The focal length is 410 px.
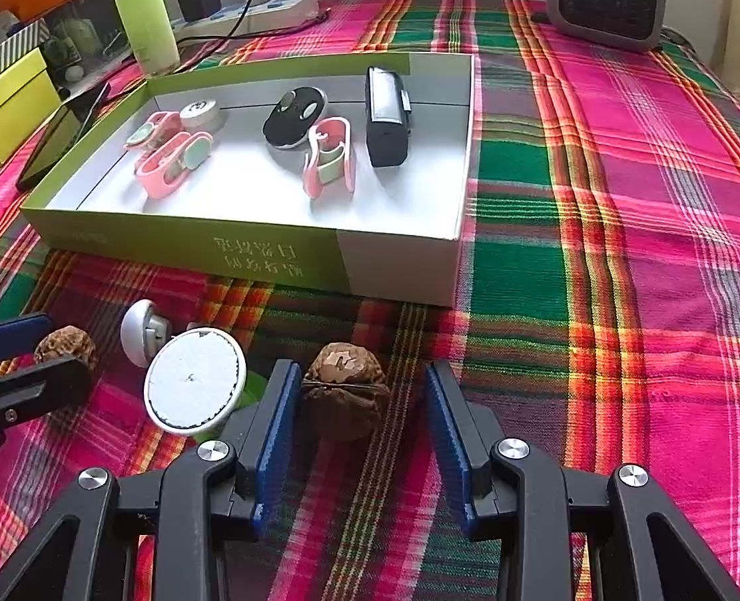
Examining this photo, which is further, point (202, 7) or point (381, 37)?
point (202, 7)

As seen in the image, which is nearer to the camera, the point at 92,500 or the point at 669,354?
the point at 92,500

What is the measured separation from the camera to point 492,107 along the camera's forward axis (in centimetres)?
22.1

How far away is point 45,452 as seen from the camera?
0.411ft

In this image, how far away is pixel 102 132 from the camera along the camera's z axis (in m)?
0.221

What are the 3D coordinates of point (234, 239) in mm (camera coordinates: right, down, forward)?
(-49, -21, 141)

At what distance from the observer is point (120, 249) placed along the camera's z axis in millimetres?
172

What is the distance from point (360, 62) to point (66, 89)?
19.29 inches

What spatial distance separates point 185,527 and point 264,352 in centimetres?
9.1

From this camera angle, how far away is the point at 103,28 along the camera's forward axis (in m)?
0.437

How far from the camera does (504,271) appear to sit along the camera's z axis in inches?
5.99

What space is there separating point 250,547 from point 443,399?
0.244 ft

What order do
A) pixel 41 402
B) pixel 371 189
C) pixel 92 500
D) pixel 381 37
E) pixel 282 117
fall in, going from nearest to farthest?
pixel 92 500
pixel 41 402
pixel 371 189
pixel 282 117
pixel 381 37

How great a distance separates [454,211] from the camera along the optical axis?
0.564 ft

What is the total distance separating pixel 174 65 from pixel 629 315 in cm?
45.8

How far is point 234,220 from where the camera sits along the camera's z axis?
13.3 cm

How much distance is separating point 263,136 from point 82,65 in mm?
523

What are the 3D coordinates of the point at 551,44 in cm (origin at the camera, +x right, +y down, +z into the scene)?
(16.3, -22.2, 28.4)

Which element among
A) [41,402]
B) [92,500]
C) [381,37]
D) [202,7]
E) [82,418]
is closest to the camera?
[92,500]

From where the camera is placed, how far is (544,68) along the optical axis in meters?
0.253

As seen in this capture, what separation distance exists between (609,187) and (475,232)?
8.0 cm

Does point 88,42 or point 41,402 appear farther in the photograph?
point 88,42

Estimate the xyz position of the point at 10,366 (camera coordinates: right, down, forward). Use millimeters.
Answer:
(-189, 40, 153)
